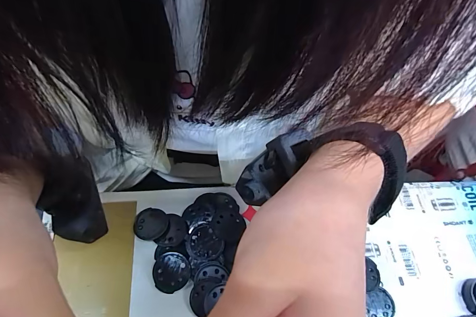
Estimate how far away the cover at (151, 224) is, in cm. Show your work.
Endpoints: (133, 224), (168, 224)
True size ~ 3.0 cm
Size in the image = 168 - 133 = 35 px
Focal length ~ 280 px
Depth = focal length * true size / size in the image = 280 * 3.0 / 35 = 24.0 cm
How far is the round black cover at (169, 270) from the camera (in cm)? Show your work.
Endpoints: (171, 251), (171, 294)
True size ~ 3.4 cm
Size in the image = 294 - 251 = 43 px
Depth = focal length * true size / size in the image = 280 * 3.4 / 43 = 22.1 cm
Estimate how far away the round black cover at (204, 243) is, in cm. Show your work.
Endpoints: (185, 243), (224, 243)
True size ~ 3.2 cm
Size in the image = 224 - 185 = 39 px
Depth = focal length * true size / size in the image = 280 * 3.2 / 39 = 23.0 cm
